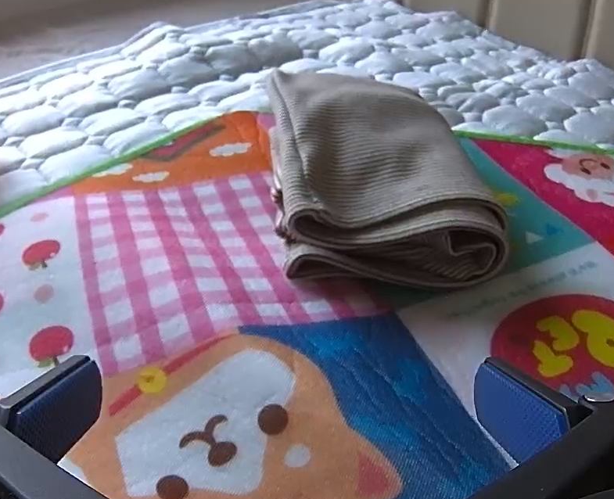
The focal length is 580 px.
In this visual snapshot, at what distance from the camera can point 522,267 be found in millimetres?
405

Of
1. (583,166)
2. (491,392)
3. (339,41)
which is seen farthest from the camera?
(339,41)

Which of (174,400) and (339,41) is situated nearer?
(174,400)

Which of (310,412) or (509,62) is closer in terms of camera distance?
(310,412)

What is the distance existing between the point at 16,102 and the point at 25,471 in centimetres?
68.2

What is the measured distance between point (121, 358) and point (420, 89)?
489 mm

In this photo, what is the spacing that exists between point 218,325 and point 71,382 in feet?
0.70

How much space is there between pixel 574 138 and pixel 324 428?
47.2cm

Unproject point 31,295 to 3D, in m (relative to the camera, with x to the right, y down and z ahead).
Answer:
(-0.182, 0.032, 0.359)

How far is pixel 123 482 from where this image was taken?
262 millimetres

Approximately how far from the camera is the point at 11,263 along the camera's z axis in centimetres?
38.1

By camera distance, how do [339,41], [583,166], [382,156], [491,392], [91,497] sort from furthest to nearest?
[339,41]
[583,166]
[382,156]
[491,392]
[91,497]

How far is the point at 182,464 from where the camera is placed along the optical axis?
0.904 ft

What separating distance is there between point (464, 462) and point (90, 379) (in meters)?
0.21

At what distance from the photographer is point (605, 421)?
0.09m

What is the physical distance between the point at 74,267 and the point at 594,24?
795 millimetres

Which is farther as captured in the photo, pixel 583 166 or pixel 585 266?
pixel 583 166

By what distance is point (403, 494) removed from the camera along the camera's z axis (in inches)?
10.10

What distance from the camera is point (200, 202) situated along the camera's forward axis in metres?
0.47

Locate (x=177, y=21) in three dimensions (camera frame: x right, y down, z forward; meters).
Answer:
(-0.312, -0.552, 1.324)

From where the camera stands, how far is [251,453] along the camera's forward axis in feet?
0.93

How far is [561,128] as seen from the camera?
2.031 ft

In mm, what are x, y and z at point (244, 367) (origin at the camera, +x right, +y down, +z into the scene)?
(-33, 64, 311)
